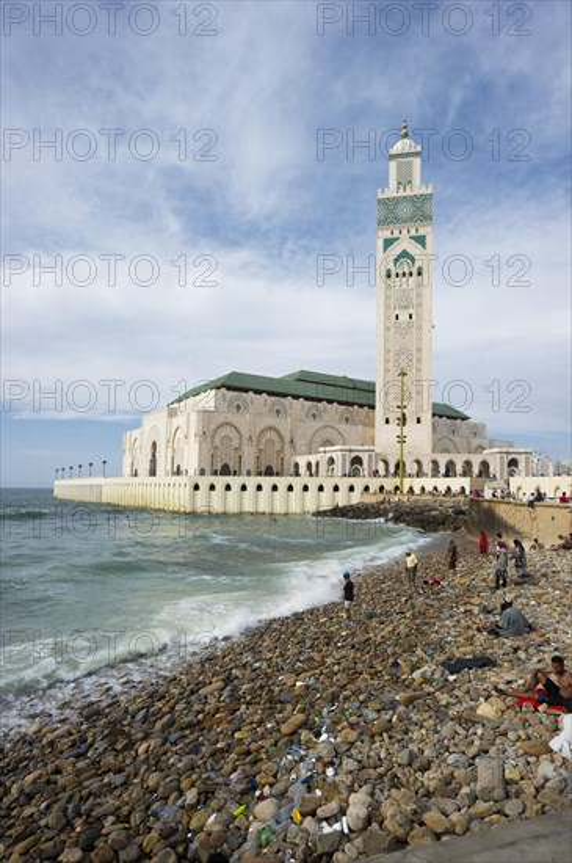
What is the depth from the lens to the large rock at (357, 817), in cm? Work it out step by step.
Opposite edges: (357, 804), (357, 832)
True size across the view ≈ 23.0 cm
Size in the image = 832 - 804 = 28 px
Focal length ≈ 530 px
Distance = focal length * true size / size in the image = 530 * 23.0 / 28 = 435.4 cm
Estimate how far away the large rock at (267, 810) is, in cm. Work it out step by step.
Opposite edges: (253, 810), (278, 810)
True size across the view ≈ 22.3 cm
Size in the image = 278 - 253 = 25 px
Distance = focal length * true size / size in the image = 530 * 22.3 / 25 = 472.8 cm
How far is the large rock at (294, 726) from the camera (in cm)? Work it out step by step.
Opposite edges: (281, 734), (305, 714)
True size across the view ≈ 37.3 cm
Size in the image = sqrt((305 - 281)^2 + (734 - 714)^2) = 31 px
Distance = focal length * true size / size in the image = 530 * 37.3 / 31 = 637.7 cm
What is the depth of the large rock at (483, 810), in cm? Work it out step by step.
Opposite edges: (467, 810), (495, 810)
True size across the view ≈ 22.2 cm
Size in the image = 495 - 467 = 28 px
Distance = focal length * true size / size in the image = 530 * 22.2 / 28 = 420.2 cm
